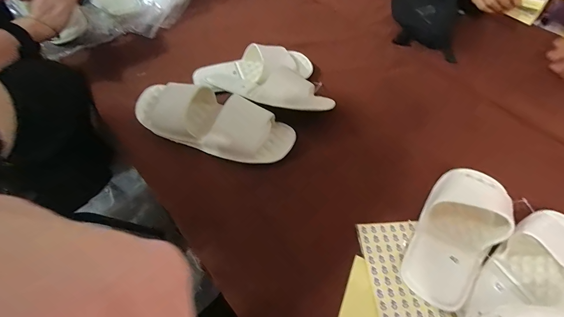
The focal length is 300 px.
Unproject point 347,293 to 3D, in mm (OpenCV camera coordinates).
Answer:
(82, 169, 371)

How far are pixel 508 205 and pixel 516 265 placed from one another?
3.18 inches

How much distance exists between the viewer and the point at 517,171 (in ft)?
1.724

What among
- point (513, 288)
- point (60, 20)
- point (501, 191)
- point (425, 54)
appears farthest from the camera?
point (425, 54)

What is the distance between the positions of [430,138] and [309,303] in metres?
0.384

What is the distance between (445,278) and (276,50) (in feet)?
1.557

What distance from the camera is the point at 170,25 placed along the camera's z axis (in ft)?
2.383

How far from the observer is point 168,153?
51.2 centimetres

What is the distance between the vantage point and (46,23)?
57.9 centimetres

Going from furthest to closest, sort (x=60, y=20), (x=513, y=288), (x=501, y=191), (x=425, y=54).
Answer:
1. (x=425, y=54)
2. (x=60, y=20)
3. (x=501, y=191)
4. (x=513, y=288)

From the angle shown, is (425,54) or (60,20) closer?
(60,20)

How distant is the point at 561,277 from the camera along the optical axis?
38.7cm

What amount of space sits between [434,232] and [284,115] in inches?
11.33

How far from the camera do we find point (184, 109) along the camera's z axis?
48.4 cm

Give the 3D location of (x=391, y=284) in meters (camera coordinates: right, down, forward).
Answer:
(0.140, 0.161, 0.380)

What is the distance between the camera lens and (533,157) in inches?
21.04

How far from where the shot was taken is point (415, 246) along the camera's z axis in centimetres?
40.1

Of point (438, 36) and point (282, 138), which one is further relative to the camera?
point (438, 36)

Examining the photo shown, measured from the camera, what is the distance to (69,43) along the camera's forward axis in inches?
25.18

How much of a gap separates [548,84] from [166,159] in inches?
32.65

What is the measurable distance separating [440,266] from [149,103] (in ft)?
1.657

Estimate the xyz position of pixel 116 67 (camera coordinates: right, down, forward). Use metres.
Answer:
(-0.386, -0.213, 0.695)

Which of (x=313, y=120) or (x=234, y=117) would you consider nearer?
(x=234, y=117)
